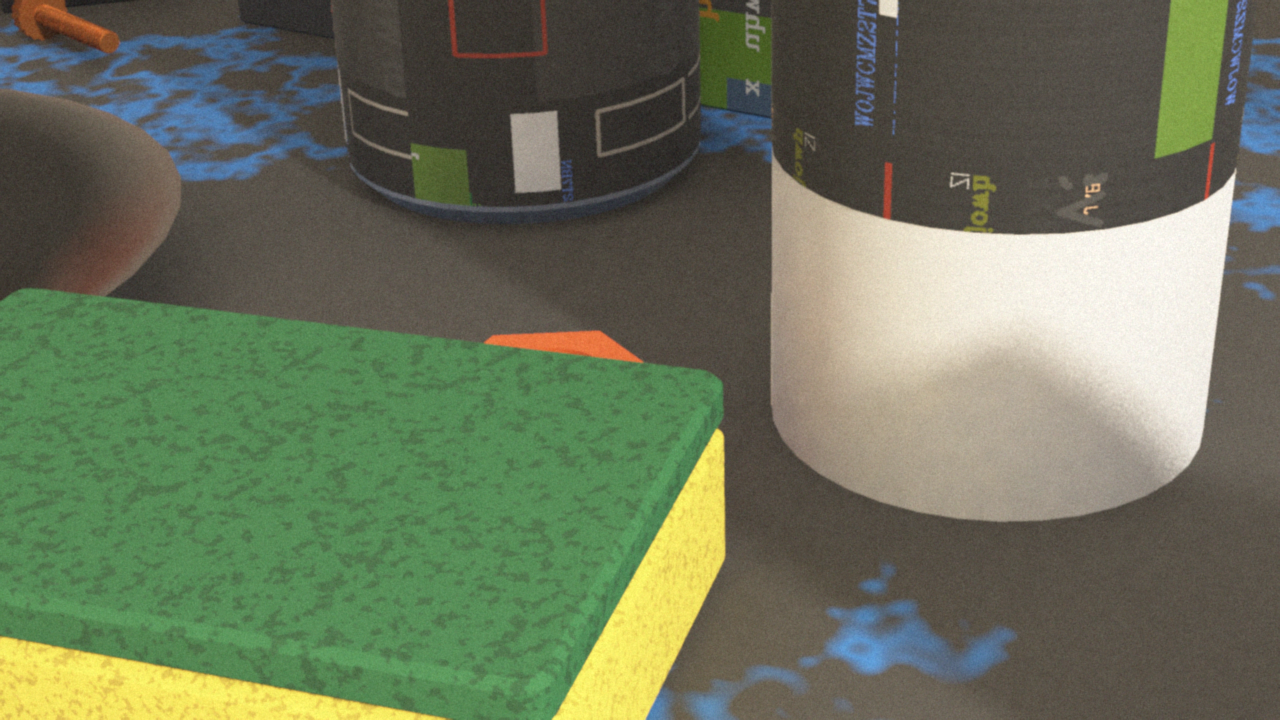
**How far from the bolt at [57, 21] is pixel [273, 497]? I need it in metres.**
0.254

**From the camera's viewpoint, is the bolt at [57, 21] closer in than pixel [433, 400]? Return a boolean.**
False

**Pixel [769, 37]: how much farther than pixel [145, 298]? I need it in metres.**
0.056

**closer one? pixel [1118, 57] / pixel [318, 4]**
pixel [1118, 57]

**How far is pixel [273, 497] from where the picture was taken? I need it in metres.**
0.199

